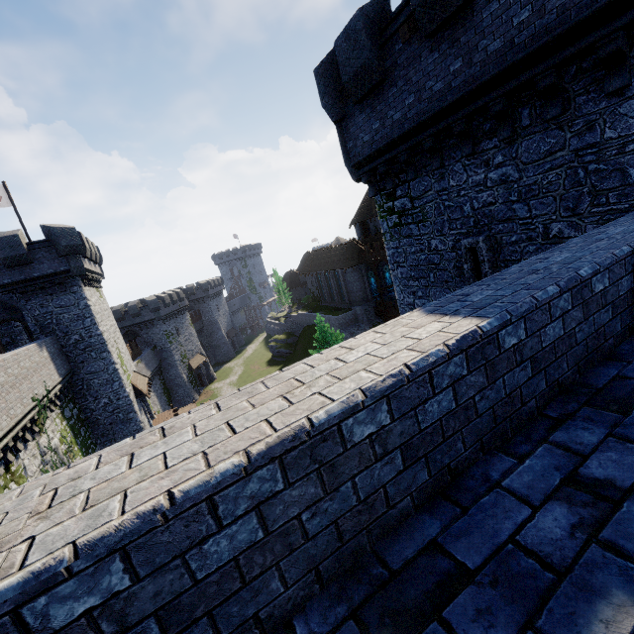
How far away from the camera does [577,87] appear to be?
242 inches

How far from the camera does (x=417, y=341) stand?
2.46 m

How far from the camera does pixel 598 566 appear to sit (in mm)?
1615

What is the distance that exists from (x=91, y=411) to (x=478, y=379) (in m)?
27.4

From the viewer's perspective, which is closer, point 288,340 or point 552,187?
point 552,187

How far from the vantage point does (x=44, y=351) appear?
18438mm

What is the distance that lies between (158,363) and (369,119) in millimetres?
45299

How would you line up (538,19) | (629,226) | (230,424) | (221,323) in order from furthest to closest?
1. (221,323)
2. (538,19)
3. (629,226)
4. (230,424)

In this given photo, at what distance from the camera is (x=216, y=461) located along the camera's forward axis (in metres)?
1.63

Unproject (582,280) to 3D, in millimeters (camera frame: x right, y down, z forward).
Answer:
(2548, -346, 3037)

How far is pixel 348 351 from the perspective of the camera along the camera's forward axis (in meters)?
2.67

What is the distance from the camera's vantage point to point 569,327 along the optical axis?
298cm

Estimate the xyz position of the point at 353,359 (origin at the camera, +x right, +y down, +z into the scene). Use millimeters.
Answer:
(282, 328, 2471)

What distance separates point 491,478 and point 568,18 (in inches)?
311

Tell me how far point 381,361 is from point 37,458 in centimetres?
1901

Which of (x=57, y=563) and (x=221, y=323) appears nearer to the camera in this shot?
(x=57, y=563)

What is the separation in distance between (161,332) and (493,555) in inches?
2013

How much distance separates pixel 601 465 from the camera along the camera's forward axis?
2.17 meters

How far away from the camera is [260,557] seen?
1679 mm

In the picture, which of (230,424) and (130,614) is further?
(230,424)

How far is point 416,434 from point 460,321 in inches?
40.7

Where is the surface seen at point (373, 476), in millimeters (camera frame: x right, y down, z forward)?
(360, 1010, 2002)

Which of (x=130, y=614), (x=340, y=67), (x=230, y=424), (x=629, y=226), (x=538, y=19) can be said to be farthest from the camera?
(x=340, y=67)
